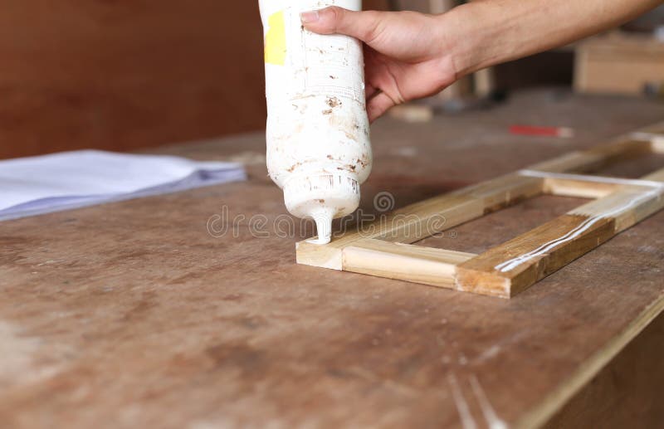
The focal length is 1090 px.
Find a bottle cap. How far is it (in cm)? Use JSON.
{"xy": [322, 198], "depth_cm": 88.0}
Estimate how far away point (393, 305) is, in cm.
82.9
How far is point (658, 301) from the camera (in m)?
0.839
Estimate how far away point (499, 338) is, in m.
0.768
